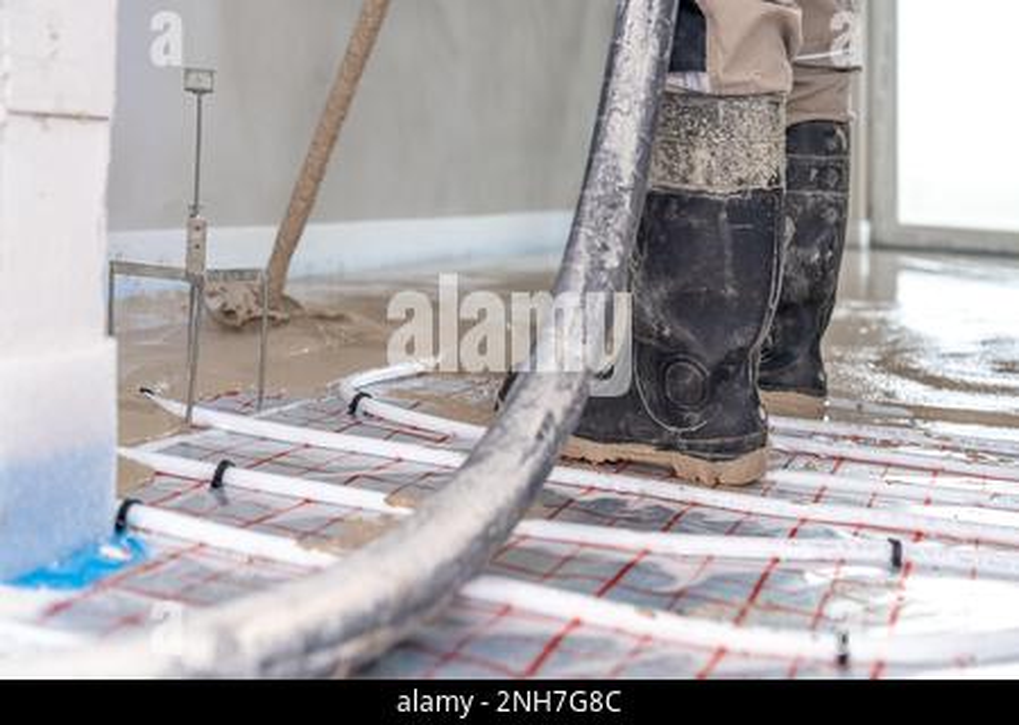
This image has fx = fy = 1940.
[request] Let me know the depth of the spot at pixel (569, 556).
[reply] The range from the camera to the spot at pixel (569, 556) is 1681 mm.
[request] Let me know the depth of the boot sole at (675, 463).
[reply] The range from the camera to the boot sole at (675, 463) is 1931 mm.
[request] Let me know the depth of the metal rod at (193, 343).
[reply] The range from the camera to the metal rod at (193, 343) is 2008 mm.
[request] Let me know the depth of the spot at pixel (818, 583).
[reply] The range from the camera to the spot at pixel (818, 583) is 1651 mm.
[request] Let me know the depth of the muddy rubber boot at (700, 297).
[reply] The range from the camera to the muddy rubber boot at (700, 297) is 1896 mm.
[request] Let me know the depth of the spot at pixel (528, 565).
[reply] The range from the camera to the spot at pixel (528, 565) is 1655 mm.
